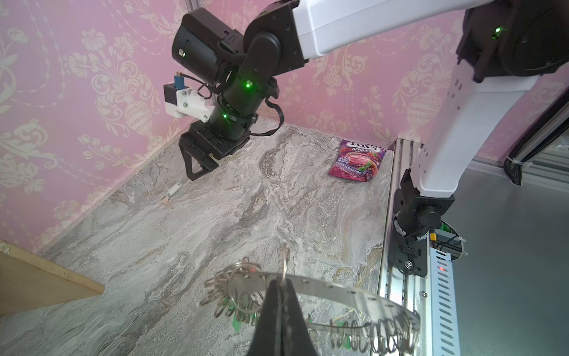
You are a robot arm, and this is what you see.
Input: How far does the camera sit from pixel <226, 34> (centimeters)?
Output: approx. 24.6 centimetres
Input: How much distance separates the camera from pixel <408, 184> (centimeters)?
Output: approx. 38.1 centimetres
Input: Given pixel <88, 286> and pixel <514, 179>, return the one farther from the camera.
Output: pixel <514, 179>
